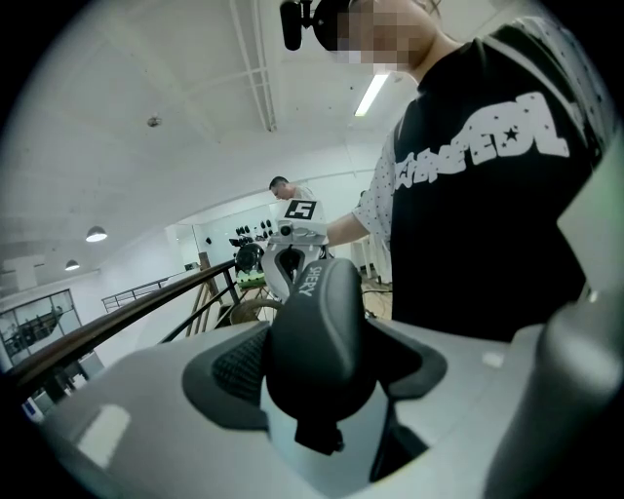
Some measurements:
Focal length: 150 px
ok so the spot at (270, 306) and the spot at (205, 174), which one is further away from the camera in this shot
spot at (205, 174)
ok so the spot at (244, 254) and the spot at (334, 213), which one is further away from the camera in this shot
spot at (334, 213)
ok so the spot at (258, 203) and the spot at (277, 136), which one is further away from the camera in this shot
spot at (258, 203)
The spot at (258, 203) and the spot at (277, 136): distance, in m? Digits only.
2.28
